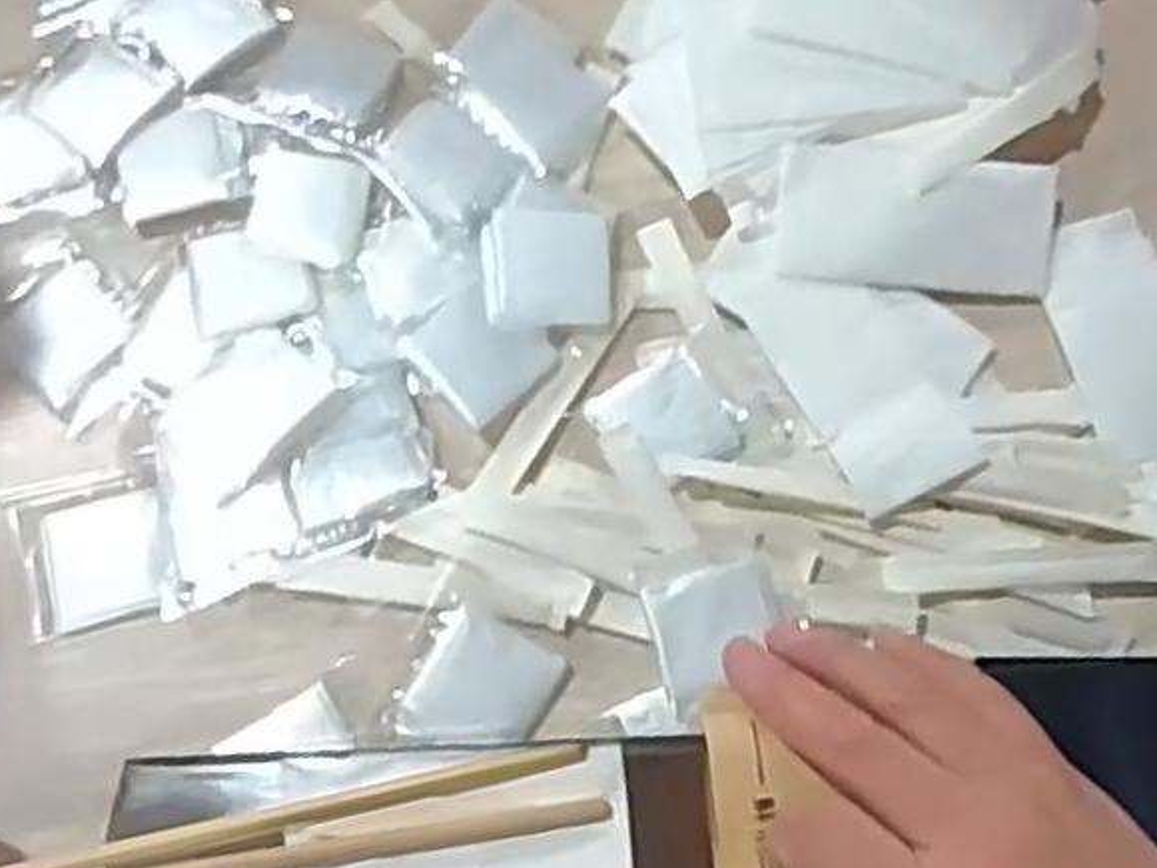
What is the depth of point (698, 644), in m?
0.377
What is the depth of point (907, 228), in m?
0.411
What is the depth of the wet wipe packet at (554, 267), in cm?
40.8
